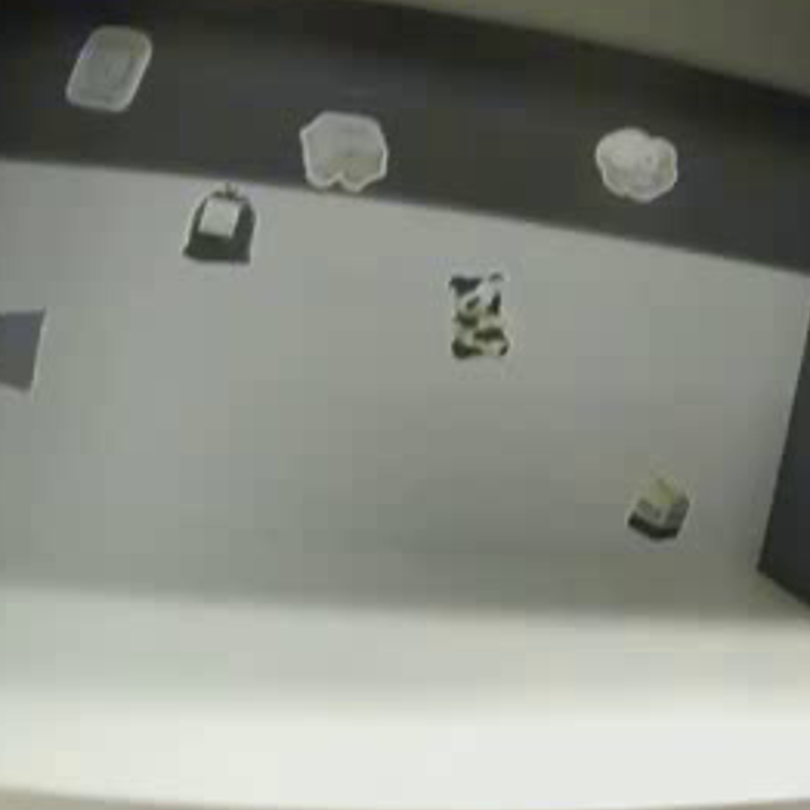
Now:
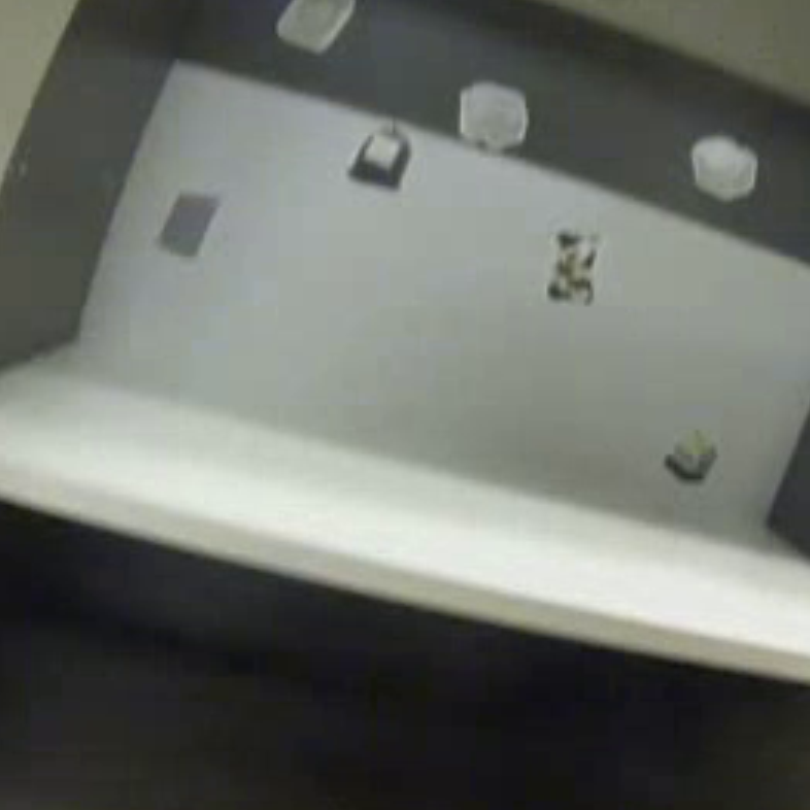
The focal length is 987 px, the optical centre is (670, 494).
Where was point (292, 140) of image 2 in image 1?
[111, 225]
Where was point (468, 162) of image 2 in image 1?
[325, 213]
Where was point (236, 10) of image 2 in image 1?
[13, 82]
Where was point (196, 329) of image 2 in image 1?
[43, 476]
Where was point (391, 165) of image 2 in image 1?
[233, 234]
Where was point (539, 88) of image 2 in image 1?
[394, 108]
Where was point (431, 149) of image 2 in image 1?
[278, 206]
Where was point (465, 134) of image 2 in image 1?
[315, 180]
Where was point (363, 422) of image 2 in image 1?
[269, 540]
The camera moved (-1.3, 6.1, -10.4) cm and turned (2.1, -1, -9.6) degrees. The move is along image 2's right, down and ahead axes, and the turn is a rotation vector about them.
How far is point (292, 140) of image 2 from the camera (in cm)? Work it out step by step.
Match in image 1: (111, 225)
Lens distortion: too large to triangulate
Depth ≈ 52.9 cm
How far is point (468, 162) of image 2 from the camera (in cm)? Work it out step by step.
Match in image 1: (325, 213)
Lens distortion: too large to triangulate
Depth ≈ 56.0 cm
